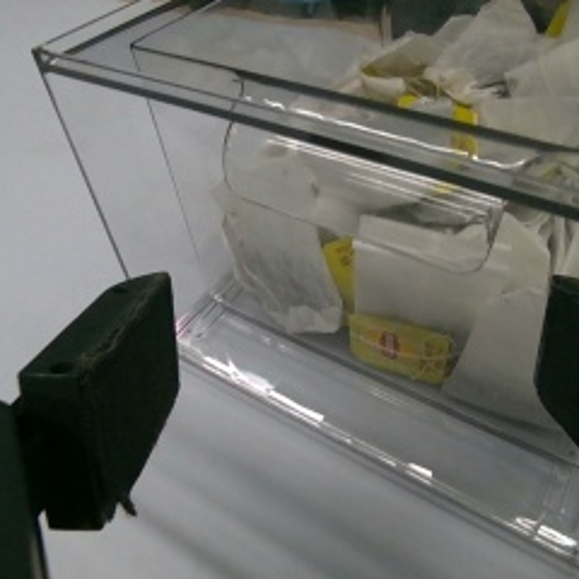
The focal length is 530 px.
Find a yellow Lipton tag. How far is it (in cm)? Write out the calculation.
Position in the image: (408, 351)
Endpoints: (350, 332), (447, 362)
Apparent size = √((447 − 350)² + (362 − 332)²) = 102 px
Real size ≈ 3.1 cm
Distance from the camera = focal length × real size ÷ apparent size = 530 × 3.1 ÷ 102 = 16.1 cm
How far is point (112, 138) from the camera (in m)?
0.131
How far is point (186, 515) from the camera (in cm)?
15.7
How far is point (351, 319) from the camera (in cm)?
16.4
